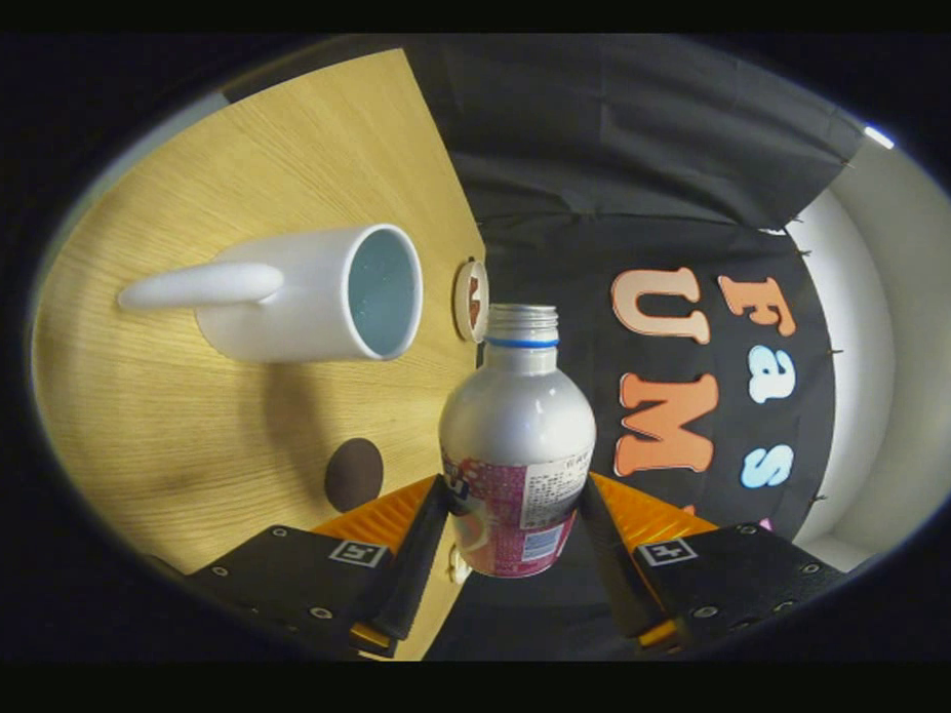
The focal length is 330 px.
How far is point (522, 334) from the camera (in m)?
0.110
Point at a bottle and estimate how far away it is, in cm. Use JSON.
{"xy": [517, 430], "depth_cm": 10.5}
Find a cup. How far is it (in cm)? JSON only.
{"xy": [322, 293], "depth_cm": 8.6}
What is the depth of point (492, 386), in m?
0.113
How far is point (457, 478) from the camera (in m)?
0.117
